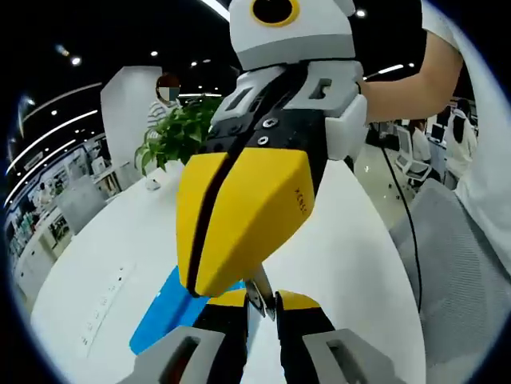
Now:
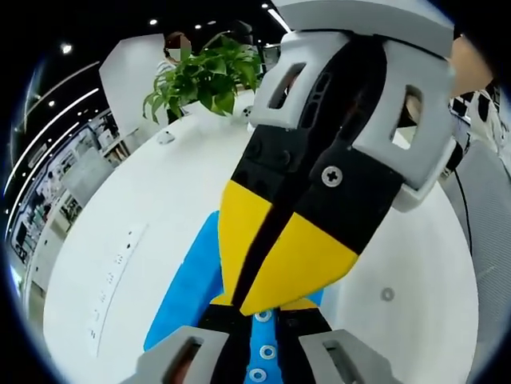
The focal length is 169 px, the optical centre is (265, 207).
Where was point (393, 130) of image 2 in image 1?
moved
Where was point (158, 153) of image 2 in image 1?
[145, 198]
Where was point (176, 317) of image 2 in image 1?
[153, 329]
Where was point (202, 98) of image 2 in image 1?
[182, 157]
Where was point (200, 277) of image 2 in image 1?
[171, 304]
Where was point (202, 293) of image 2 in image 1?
[173, 312]
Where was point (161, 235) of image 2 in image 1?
[146, 273]
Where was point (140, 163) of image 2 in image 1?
[130, 204]
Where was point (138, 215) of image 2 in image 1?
[128, 254]
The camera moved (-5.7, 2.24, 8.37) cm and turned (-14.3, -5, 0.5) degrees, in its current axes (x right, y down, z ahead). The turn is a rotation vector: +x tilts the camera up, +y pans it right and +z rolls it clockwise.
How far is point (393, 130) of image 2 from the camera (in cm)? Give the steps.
In image 1: it moved, so can't triangulate
Estimated depth: about 3.1 cm
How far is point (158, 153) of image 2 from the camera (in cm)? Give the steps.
In image 1: (145, 198)
Lens distortion: too large to triangulate
Estimated depth: about 50.7 cm
